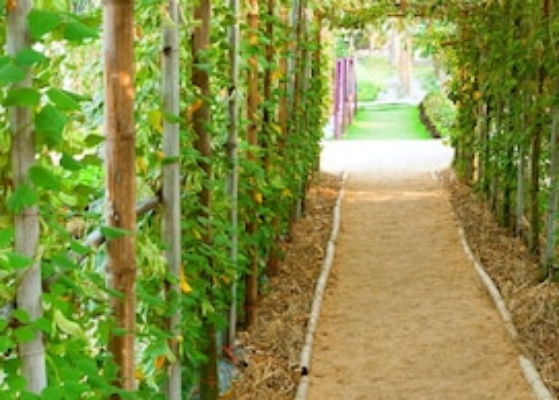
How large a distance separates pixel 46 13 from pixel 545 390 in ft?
13.6

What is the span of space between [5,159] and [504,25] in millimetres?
9490

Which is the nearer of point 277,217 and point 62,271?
point 62,271

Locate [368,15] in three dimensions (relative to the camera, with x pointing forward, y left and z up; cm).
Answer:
(1495, -118, 247)

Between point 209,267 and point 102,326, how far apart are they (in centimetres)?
208

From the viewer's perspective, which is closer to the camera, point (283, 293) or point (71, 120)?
point (71, 120)

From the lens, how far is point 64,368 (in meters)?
2.71

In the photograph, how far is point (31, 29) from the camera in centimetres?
231

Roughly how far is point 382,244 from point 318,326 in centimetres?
340

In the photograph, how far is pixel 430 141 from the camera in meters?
26.0

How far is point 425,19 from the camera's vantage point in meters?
17.7

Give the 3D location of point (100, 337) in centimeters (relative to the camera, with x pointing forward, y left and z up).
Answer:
(327, 50, -38)

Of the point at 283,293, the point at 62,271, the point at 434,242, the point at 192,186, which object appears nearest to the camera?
the point at 62,271

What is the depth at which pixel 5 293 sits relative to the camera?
8.04 ft

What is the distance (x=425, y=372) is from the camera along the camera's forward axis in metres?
6.44

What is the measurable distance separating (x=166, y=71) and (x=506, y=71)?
271 inches

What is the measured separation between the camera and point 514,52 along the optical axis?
1023 cm

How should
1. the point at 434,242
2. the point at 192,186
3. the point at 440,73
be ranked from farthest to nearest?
1. the point at 440,73
2. the point at 434,242
3. the point at 192,186

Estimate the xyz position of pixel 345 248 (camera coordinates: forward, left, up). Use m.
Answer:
(10.62, -0.62, -0.46)

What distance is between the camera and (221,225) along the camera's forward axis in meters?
5.58

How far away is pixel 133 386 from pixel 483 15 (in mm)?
10356

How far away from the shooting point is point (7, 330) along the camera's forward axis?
8.04 feet
